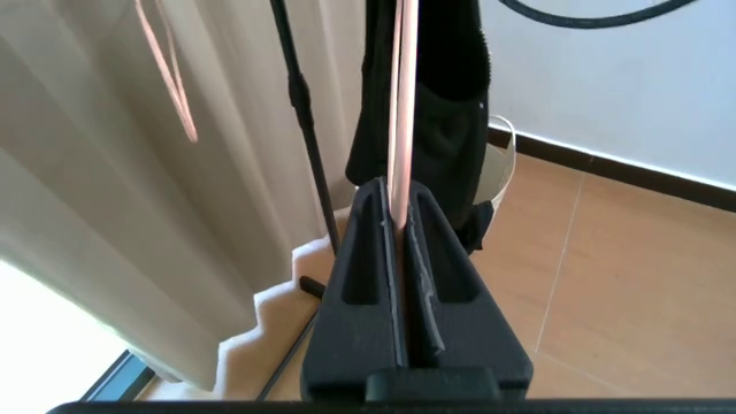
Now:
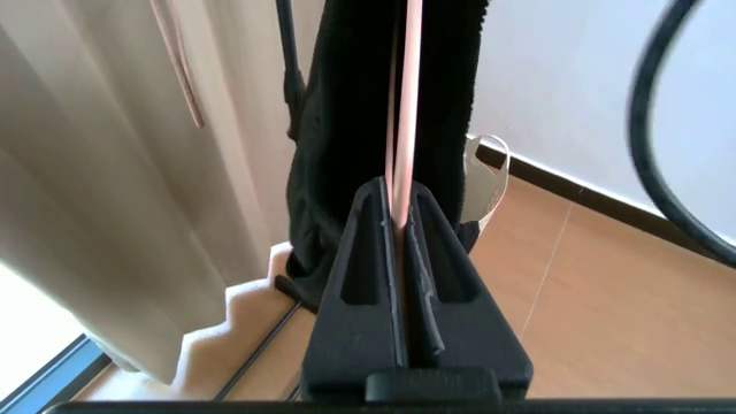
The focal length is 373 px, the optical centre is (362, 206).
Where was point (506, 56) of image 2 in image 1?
[500, 36]
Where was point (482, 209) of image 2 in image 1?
[493, 189]
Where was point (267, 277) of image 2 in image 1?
[292, 280]
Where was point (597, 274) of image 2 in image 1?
[617, 240]
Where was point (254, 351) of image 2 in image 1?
[287, 351]
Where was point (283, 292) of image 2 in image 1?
[310, 293]
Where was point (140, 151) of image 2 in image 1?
[160, 169]
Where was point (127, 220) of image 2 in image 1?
[154, 236]
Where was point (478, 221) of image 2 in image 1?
[491, 200]
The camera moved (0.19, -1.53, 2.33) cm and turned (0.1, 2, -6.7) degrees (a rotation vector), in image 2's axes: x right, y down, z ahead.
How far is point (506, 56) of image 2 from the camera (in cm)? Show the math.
Same point in image 1: (500, 36)
Lens distortion: small
With the camera's turn undone = (500, 36) rotated by (-0.1, -2, 6.7) degrees = (504, 55)
Disparity in x = 504 − 506 = -2 px, too small to triangulate
Estimated depth ≈ 140.9 cm
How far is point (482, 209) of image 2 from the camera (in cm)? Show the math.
Same point in image 1: (493, 189)
Lens distortion: small
With the camera's turn undone = (493, 189) rotated by (-0.1, -2, 6.7) degrees = (480, 204)
Disparity in y = 204 − 209 = -5 px, too small to triangulate
Estimated depth ≈ 107.9 cm
